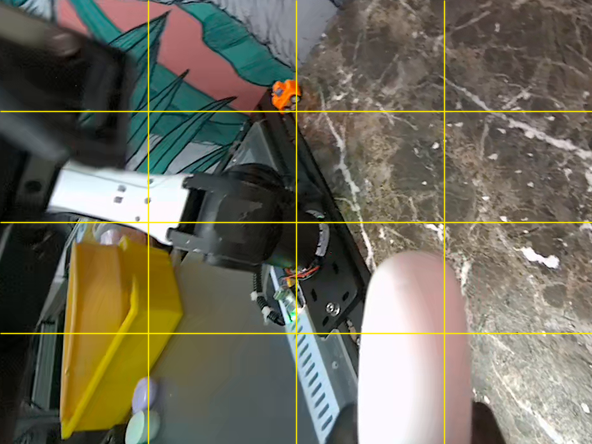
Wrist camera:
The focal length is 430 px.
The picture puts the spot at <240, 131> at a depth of 76.6 centimeters.
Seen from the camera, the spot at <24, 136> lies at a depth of 12.3 centimeters.
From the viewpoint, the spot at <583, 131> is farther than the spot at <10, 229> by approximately 8.6 centimeters.
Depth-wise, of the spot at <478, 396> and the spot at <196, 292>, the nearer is the spot at <478, 396>.
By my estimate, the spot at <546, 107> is 30.9 centimeters from the camera.
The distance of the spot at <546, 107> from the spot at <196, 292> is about 57.0 centimeters.
